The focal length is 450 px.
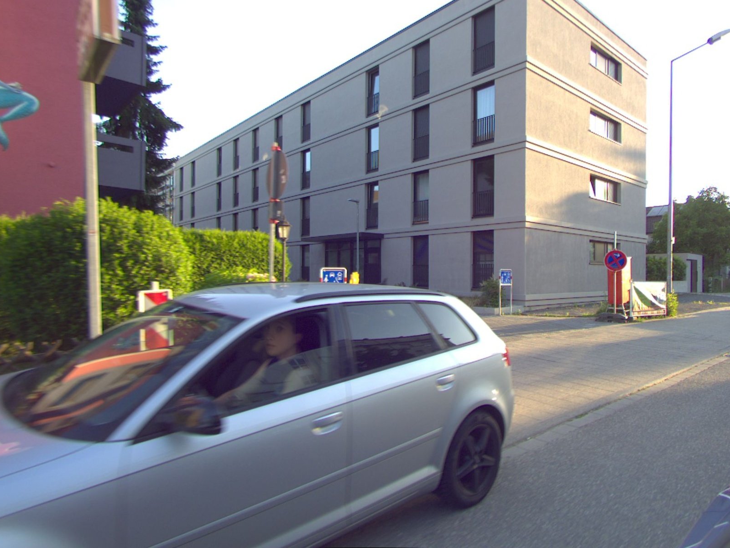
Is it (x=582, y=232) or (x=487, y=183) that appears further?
(x=487, y=183)

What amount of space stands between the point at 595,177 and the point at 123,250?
2221 cm

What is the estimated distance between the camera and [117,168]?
11.9m

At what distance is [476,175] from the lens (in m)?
18.9

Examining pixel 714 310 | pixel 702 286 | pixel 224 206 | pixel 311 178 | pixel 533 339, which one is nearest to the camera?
pixel 533 339

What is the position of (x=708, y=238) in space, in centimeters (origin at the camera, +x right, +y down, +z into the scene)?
(2996, -302, 3918)

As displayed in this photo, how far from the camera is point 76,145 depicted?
10465 millimetres

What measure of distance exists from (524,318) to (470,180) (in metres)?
7.38

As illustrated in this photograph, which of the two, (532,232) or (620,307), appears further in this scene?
(532,232)

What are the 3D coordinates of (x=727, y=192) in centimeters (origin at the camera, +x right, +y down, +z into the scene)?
(3203, -695, 3959)

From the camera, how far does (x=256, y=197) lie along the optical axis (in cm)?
3387

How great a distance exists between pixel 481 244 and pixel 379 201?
649cm

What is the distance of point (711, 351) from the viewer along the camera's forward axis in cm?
845

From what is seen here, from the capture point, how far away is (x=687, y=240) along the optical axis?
39.7m

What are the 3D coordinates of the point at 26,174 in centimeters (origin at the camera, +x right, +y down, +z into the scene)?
(-733, -208, 985)

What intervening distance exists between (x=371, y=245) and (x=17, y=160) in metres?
17.9

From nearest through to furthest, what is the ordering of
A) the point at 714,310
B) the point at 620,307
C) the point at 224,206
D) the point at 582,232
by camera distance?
the point at 620,307 < the point at 714,310 < the point at 582,232 < the point at 224,206

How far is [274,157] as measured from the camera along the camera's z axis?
18.7ft

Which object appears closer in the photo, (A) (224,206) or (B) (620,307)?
(B) (620,307)

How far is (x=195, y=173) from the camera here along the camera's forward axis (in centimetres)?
4352

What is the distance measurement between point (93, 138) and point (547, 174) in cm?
1625

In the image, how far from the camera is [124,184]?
12.0 metres

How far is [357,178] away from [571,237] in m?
11.2
